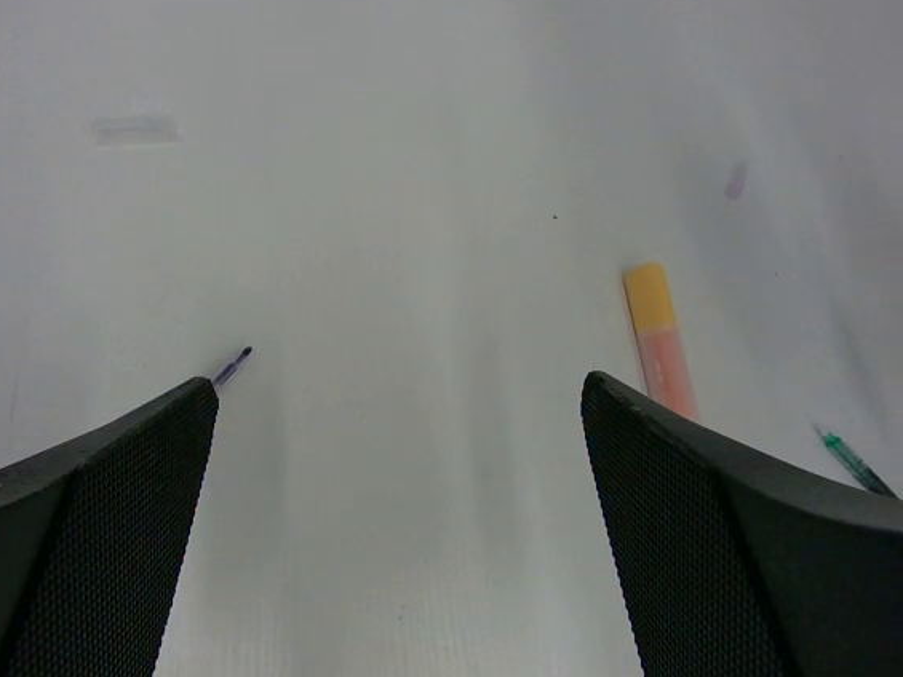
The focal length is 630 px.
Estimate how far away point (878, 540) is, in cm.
5.6
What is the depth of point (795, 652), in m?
0.069
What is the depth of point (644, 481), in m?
0.110
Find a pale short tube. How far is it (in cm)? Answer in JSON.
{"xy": [136, 130], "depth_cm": 34.6}
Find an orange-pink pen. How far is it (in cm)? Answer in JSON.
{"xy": [657, 337], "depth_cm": 36.8}
